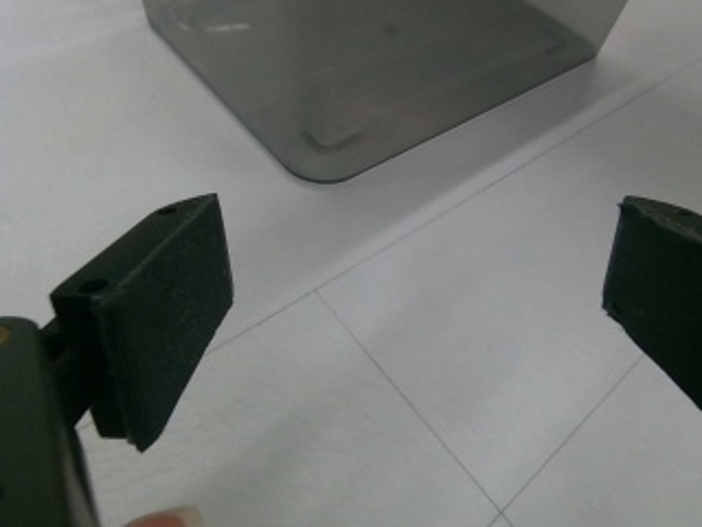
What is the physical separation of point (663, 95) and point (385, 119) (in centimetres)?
19.2

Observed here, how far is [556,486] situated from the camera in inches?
5.45

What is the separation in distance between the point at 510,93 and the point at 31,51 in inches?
9.35

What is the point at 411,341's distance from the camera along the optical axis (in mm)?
164

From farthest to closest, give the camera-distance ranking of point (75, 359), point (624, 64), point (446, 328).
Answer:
point (624, 64) → point (446, 328) → point (75, 359)

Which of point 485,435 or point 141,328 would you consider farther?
point 485,435

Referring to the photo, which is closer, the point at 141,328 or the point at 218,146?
the point at 141,328

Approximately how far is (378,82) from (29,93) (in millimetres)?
160

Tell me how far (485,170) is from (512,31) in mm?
61

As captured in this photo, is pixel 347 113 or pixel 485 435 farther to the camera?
pixel 347 113

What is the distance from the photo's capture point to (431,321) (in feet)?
0.55

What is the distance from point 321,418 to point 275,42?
12.2 cm

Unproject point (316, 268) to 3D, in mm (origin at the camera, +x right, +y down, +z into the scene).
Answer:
(-12, 2, 178)

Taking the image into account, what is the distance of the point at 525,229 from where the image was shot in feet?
0.65

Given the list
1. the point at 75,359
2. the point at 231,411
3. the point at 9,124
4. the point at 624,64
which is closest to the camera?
the point at 75,359

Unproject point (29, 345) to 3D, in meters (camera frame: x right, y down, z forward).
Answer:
(-0.042, 0.011, 0.065)

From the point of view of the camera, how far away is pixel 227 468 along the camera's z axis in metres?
0.14

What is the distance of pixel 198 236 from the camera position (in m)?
0.09

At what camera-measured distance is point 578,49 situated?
10.22 inches

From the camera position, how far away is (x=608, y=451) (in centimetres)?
14.6

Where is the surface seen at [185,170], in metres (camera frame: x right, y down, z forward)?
(-0.068, -0.039, 0.201)

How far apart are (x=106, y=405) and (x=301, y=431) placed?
80 mm

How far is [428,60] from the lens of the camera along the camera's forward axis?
0.597ft
